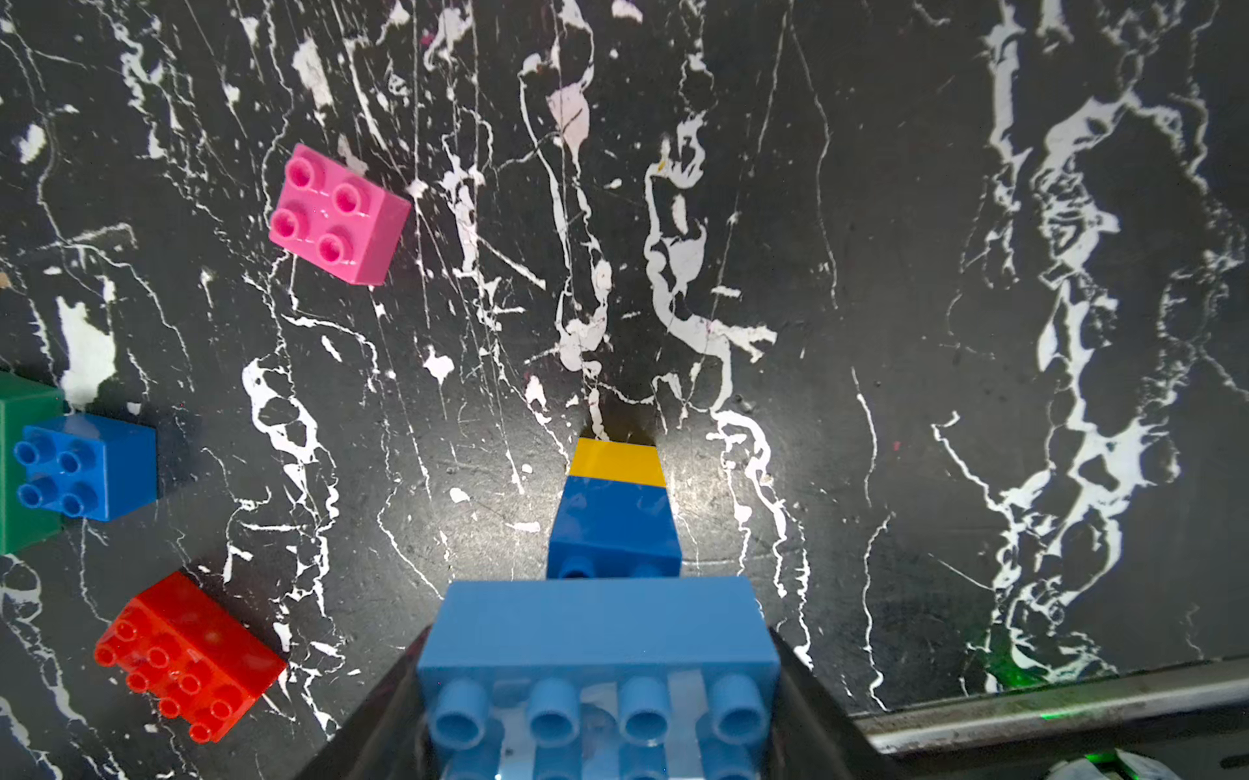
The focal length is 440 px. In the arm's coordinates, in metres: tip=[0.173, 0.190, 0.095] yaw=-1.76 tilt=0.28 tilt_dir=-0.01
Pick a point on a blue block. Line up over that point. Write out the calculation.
Blue block: at (619, 512)
Where the gripper would land: (609, 644)
Offset right in the picture ≈ 0.001 m
Offset up in the picture ≈ 0.014 m
Picture right, in the arm's axes = (cos(yaw), sin(yaw)) = (cos(-1.76), sin(-1.76)) = (-0.188, -0.982)
Picture up, in the arm's axes = (-sin(yaw), cos(yaw)) = (0.982, -0.188)
Move = offset right * picture right + offset up * picture up = 0.001 * (-0.188, -0.982) + 0.014 * (0.982, -0.188) = (0.014, -0.004) m
New position = tip + move = (0.173, 0.190) + (0.014, -0.004) = (0.187, 0.186) m
Distance to move = sqrt(0.014^2 + (-0.004)^2) = 0.015 m
Lined up already (within 0.02 m)? 0.015 < 0.02, so yes
